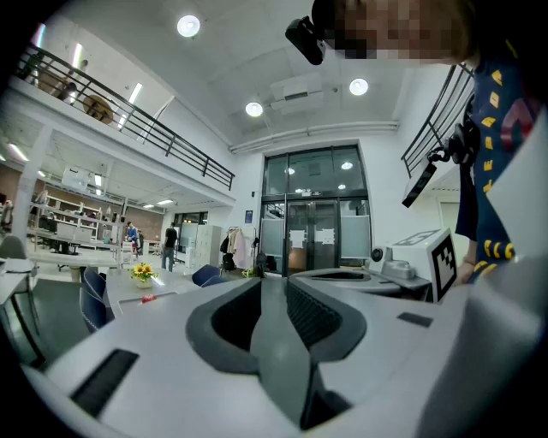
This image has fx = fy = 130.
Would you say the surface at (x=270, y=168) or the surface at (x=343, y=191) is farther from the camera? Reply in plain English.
Between the surface at (x=270, y=168) and the surface at (x=343, y=191), the greater distance from the camera belongs to the surface at (x=270, y=168).
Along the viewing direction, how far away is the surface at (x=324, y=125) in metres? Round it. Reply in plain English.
The estimated depth of the surface at (x=324, y=125) from the camera is 3.6 m.
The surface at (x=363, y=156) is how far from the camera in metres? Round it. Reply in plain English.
Relative to the camera, the surface at (x=363, y=156) sits at a depth of 3.5 m.
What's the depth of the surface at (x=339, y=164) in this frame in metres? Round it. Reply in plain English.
In camera coordinates, the surface at (x=339, y=164) has a depth of 4.1 m.
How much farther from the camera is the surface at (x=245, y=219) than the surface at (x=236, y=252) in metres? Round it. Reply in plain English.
The surface at (x=245, y=219) is more remote from the camera than the surface at (x=236, y=252) by 0.7 m.
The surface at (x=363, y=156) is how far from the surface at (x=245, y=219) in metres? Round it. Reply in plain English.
The distance from the surface at (x=245, y=219) to the surface at (x=363, y=156) is 4.6 m.
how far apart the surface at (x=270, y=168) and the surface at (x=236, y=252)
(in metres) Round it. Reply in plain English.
Measured in 3D, the distance from the surface at (x=270, y=168) to the surface at (x=236, y=252) is 3.5 m.
